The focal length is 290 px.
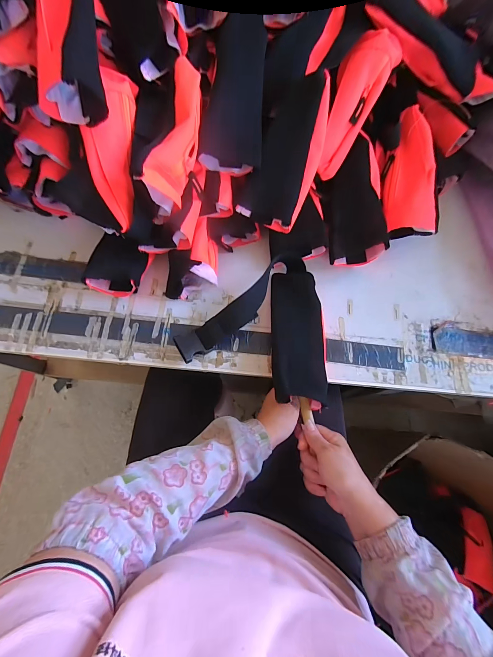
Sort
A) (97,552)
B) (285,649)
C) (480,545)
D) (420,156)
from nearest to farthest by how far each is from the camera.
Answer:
(285,649) < (97,552) < (420,156) < (480,545)

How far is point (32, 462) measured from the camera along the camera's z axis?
107.5 cm

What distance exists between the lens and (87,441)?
1116 millimetres

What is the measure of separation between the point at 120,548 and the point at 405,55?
2.594 ft

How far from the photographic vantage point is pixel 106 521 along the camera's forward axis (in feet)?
0.868

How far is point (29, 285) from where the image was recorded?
50.1 centimetres

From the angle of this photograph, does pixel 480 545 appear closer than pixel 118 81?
No

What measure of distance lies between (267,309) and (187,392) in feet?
0.881

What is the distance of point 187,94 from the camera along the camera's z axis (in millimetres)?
402

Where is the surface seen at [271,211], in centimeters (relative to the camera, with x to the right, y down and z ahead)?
(4.2, -19.4, 48.9)

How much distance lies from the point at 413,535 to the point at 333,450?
117 mm

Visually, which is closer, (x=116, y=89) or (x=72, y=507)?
(x=72, y=507)

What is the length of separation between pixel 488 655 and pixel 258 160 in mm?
633

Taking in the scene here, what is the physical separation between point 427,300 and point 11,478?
1418mm

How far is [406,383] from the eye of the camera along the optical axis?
1.549 feet

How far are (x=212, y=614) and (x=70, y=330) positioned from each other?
17.06 inches

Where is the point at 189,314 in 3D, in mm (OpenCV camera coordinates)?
(-97, -23, 500)

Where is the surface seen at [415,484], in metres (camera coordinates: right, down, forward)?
(0.550, 0.509, 0.949)

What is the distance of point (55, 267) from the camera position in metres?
0.516

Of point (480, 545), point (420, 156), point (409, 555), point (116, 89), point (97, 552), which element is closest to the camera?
point (97, 552)

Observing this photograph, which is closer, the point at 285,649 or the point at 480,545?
the point at 285,649

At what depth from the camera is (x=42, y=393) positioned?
115.6cm

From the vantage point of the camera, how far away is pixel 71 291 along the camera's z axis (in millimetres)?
503
